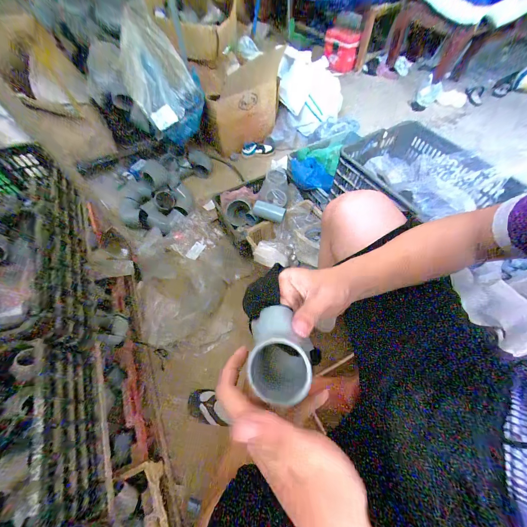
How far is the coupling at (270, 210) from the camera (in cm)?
94.7
